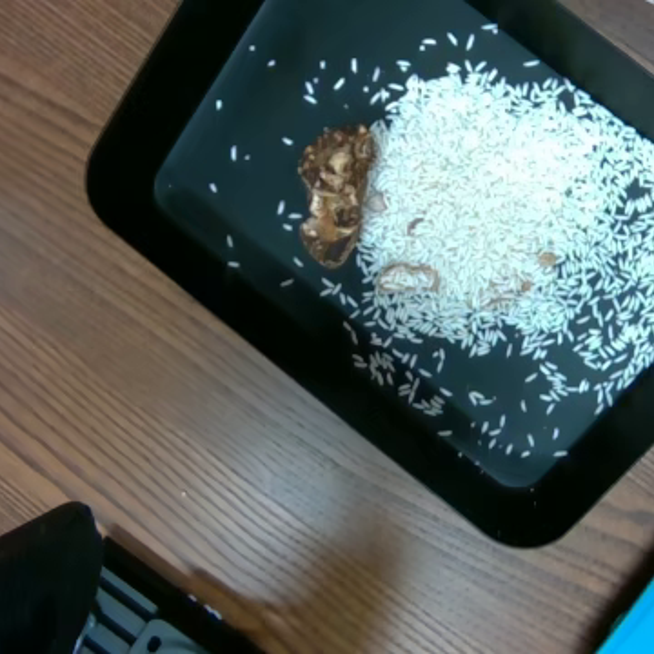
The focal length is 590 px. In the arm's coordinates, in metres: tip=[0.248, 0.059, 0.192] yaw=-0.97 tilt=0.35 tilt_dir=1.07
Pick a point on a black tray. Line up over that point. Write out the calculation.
Black tray: pixel (524, 498)
Going straight down, the gripper lands at: (446, 340)
Gap right in the image: about 0.040 m
Gap up in the image: about -0.077 m
Image right, in the arm's axes = (cos(yaw), sin(yaw)) = (cos(-0.97), sin(-0.97)) = (0.565, -0.825)
Image up, in the arm's axes = (-sin(yaw), cos(yaw)) = (0.825, 0.565)
Move = gap right * image right + gap up * image up = 0.040 * (0.565, -0.825) + (-0.077) * (0.825, 0.565) = (-0.041, -0.077) m
New position = tip + move = (0.248, 0.059) + (-0.041, -0.077) = (0.207, -0.018) m
Length of the move = sqrt((-0.041)^2 + (-0.077)^2) = 0.087 m
Lined up to begin with (within 0.02 m)? 0.087 >= 0.02, so no
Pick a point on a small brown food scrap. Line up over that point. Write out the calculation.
Small brown food scrap: pixel (338, 157)
Going straight down, the gripper lands at: (446, 340)
Gap right in the image: about -0.047 m
Gap up in the image: about 0.083 m
Image right, in the arm's axes = (cos(yaw), sin(yaw)) = (cos(-0.97), sin(-0.97)) = (0.565, -0.825)
Image up, in the arm's axes = (-sin(yaw), cos(yaw)) = (0.825, 0.565)
Move = gap right * image right + gap up * image up = -0.047 * (0.565, -0.825) + 0.083 * (0.825, 0.565) = (0.042, 0.086) m
New position = tip + move = (0.248, 0.059) + (0.042, 0.086) = (0.290, 0.145) m
Length of the move = sqrt(0.042^2 + 0.086^2) = 0.096 m
Lined up to begin with (within 0.02 m)? 0.096 >= 0.02, so no
